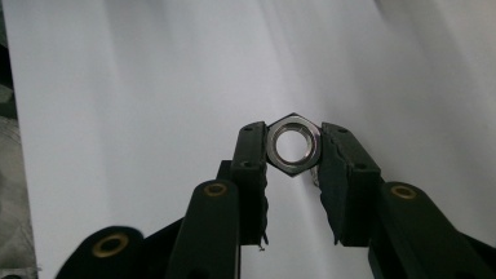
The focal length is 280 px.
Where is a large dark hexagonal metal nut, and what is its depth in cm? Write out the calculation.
Pixel: (293, 123)
Endpoints: (293, 114), (293, 176)
Size in the image = 176 − 114 = 62 px
Physical size ≈ 2.1 cm
Distance = focal length × physical size ÷ size in the image = 280 × 2.1 ÷ 62 = 9.5 cm
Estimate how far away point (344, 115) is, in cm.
15.8
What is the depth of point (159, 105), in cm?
17.4
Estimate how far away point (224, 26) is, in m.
0.18
